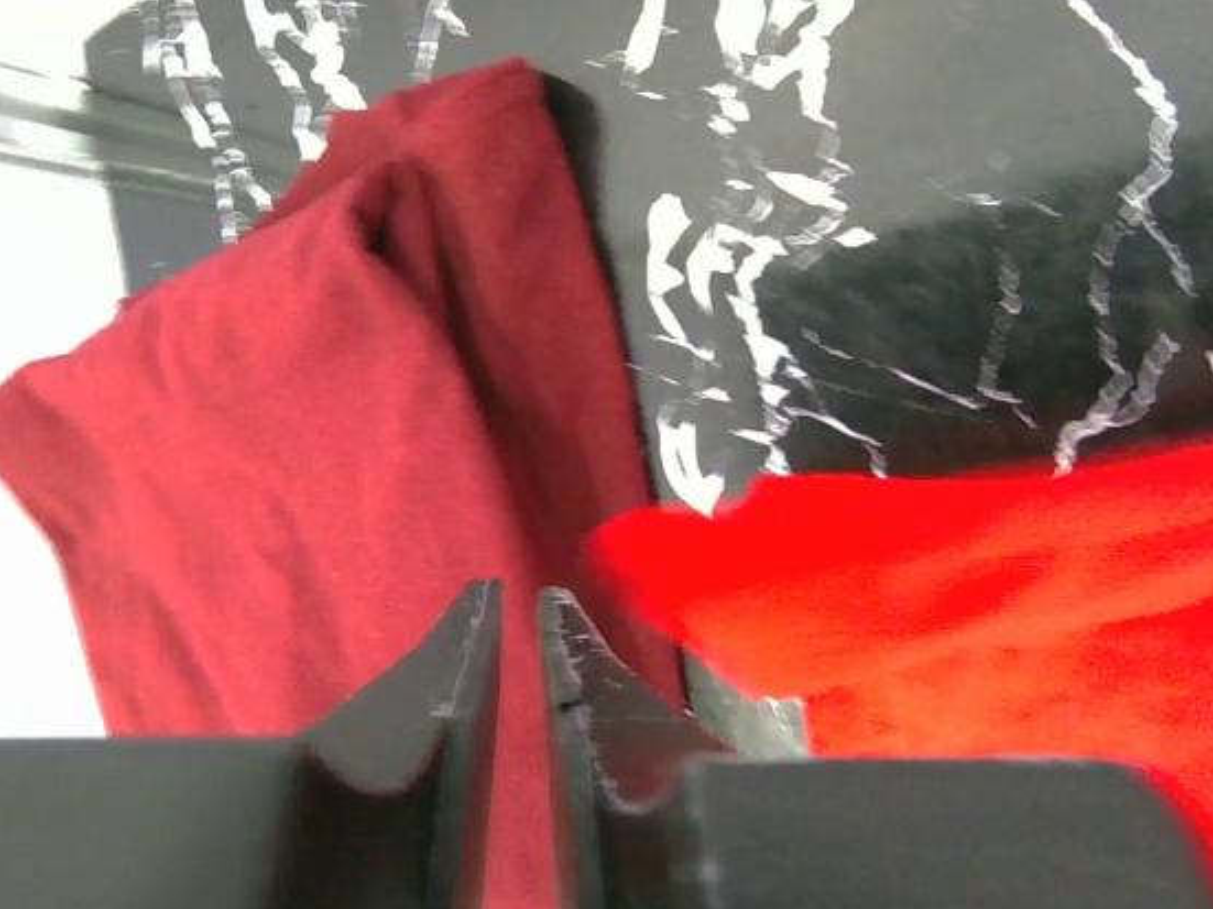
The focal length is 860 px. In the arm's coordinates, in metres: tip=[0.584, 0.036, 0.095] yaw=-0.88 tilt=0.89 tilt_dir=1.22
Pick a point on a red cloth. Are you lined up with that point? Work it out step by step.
Red cloth: at (967, 601)
Spot straight below the gripper: (671, 549)
Gap right in the picture ≈ 0.065 m
Gap up in the picture ≈ -0.002 m
Picture right, in the arm's axes = (cos(yaw), sin(yaw)) = (cos(-0.88), sin(-0.88)) = (0.637, -0.771)
Picture up, in the arm's axes = (-sin(yaw), cos(yaw)) = (0.771, 0.637)
Move = gap right × picture right + gap up × picture up = 0.065 × (0.637, -0.771) + (-0.002) × (0.771, 0.637) = (0.040, -0.051) m
Target = tip + move = (0.584, 0.036) + (0.040, -0.051) = (0.624, -0.015) m
Distance to move = √(0.040² + (-0.051)²) = 0.065 m
Lined up (within 0.02 m)? 0.065 ≥ 0.02, so no
